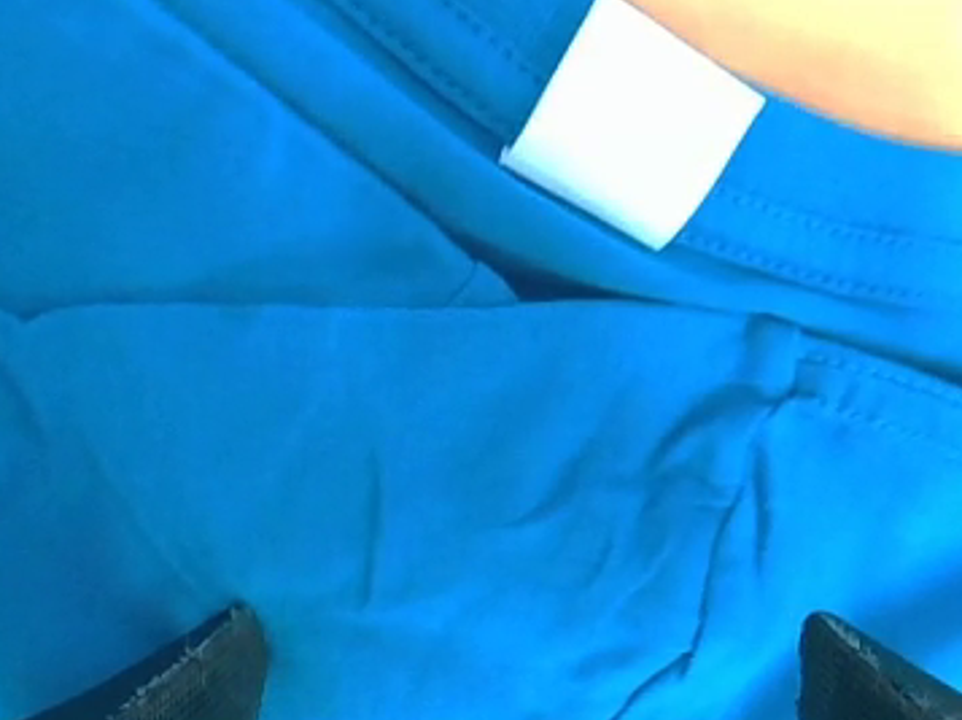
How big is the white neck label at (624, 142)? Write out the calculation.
True size ≈ 2.4 cm
Edge pixels: (584, 208), (684, 44)
Apparent size = sqrt((684 - 584)^2 + (208 - 44)^2) = 192 px
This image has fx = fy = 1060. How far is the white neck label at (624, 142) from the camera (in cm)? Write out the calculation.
Depth = focal length * true size / apparent size = 1060 * 2.4 / 192 = 13.2 cm
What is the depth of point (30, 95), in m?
0.119
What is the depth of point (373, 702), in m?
0.160
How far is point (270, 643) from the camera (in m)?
0.151
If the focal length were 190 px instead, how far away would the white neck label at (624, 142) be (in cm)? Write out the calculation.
Depth = focal length * true size / apparent size = 190 * 2.4 / 192 = 2.4 cm
